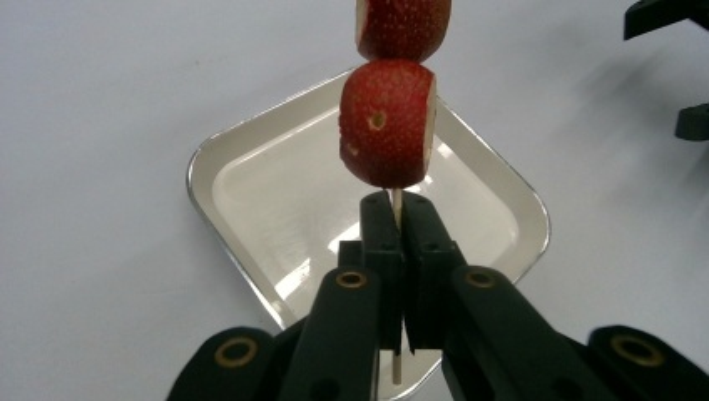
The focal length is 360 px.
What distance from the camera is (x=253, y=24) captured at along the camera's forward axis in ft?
0.81

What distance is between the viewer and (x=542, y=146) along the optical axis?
0.25 metres

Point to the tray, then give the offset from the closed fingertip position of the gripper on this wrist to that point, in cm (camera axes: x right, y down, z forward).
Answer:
(251, 192), offset (-6.3, -1.1, 7.6)

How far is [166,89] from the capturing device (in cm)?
21.2

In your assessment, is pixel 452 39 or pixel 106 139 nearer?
pixel 106 139

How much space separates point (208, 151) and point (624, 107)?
0.30m

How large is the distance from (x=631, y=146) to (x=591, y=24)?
0.450ft

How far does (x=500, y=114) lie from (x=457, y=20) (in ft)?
0.32

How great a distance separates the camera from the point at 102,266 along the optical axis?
16.3cm

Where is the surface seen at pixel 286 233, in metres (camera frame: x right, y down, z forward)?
(-0.034, 0.016, 0.183)

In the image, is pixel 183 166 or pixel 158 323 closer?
pixel 158 323

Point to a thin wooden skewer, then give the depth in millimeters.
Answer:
[398, 204], 96 millimeters

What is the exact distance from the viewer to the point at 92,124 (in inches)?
7.61

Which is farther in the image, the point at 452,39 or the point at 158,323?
the point at 452,39

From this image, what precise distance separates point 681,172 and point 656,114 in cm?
5.4

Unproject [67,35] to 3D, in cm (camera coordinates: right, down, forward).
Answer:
(-17.2, -9.9, 21.6)

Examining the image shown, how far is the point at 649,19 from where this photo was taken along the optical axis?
0.25 metres

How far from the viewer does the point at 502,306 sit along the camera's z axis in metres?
0.06

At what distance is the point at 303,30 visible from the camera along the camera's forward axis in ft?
0.83
